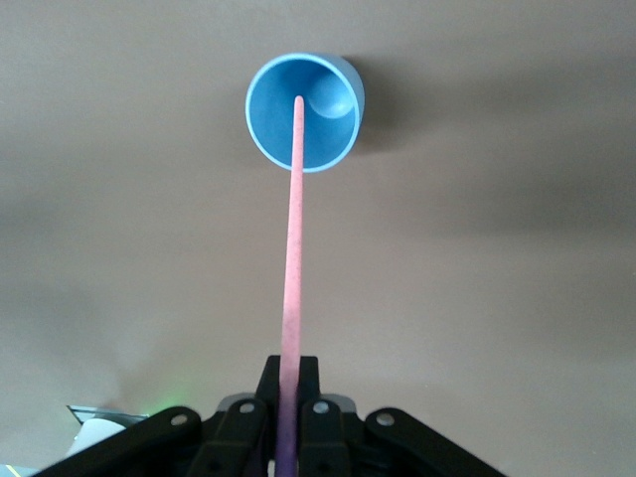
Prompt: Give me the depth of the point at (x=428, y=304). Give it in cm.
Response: 43.8 cm

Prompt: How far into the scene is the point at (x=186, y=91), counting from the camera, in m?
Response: 0.377 m

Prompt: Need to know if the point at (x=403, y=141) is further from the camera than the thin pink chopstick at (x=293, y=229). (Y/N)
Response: Y

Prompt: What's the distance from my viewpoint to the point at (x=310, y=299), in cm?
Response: 47.4 cm

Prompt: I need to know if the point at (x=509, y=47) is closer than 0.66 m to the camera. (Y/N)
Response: Y

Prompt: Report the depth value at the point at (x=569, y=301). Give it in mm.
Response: 397 mm

